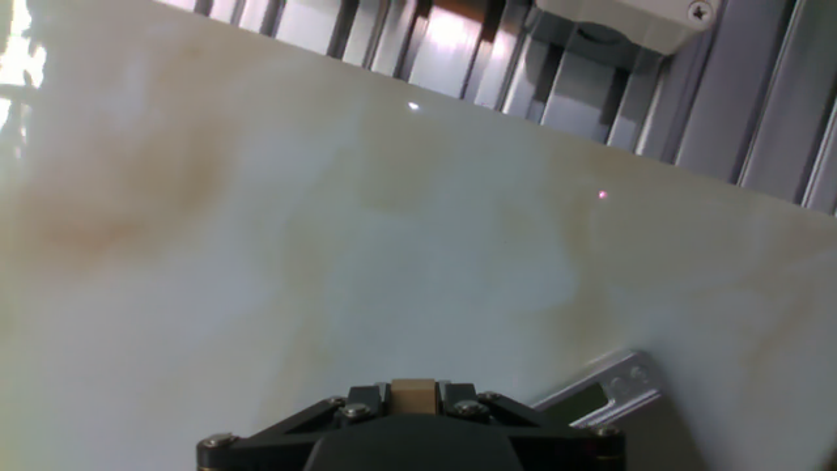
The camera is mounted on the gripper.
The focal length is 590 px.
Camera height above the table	33.9 centimetres
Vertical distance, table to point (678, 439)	1.5 centimetres
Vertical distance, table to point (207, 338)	0.0 centimetres
